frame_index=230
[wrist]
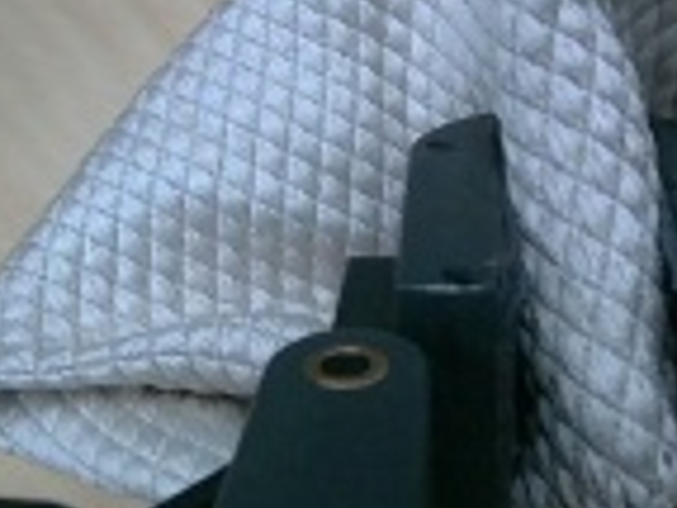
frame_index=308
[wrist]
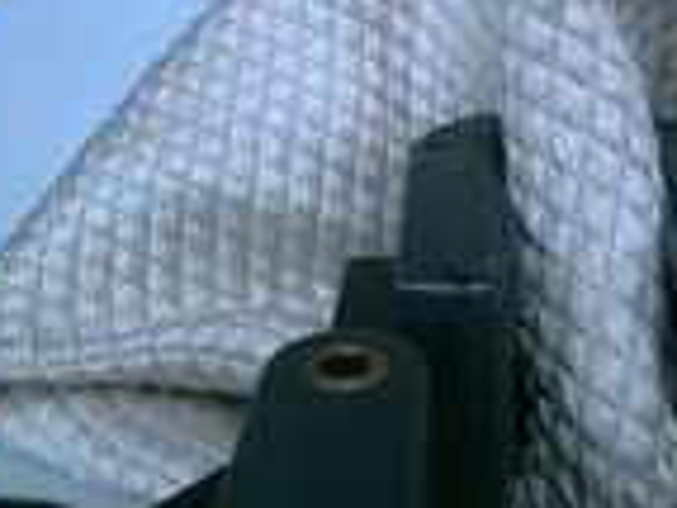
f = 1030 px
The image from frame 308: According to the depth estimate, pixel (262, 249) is 10.4 cm from the camera.
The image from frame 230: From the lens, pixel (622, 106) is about 8.5 cm away.
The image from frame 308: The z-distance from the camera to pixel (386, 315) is 8.3 cm.
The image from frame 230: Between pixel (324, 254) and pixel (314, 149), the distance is 1.1 cm.
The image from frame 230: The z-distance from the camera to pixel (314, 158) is 10.5 cm.
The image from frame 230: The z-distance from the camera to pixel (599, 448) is 8.1 cm.
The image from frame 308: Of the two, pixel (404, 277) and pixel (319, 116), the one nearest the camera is pixel (404, 277).
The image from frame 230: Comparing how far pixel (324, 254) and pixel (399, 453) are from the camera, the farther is pixel (324, 254).
